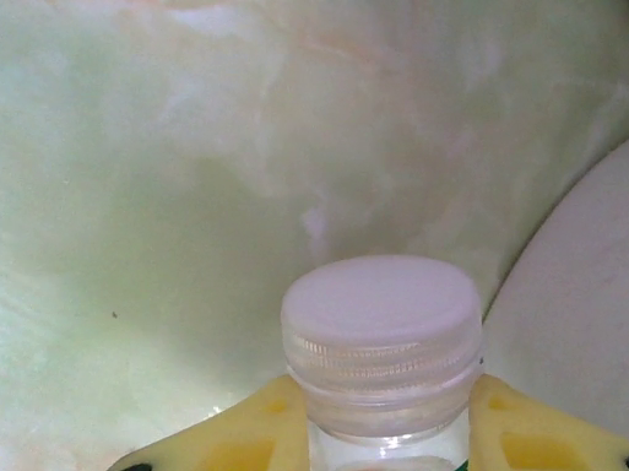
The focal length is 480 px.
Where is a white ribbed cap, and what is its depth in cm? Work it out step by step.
Location: (381, 330)
Endpoints: (283, 341), (481, 326)
Apparent span = √((481 − 283)² + (341 − 326)²) = 199 px
Actual span ≈ 3.7 cm
Depth = focal length × actual span / apparent span = 480 × 3.7 / 199 = 8.9 cm
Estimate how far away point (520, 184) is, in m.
0.14
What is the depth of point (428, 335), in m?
0.08
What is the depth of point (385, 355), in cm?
8.0
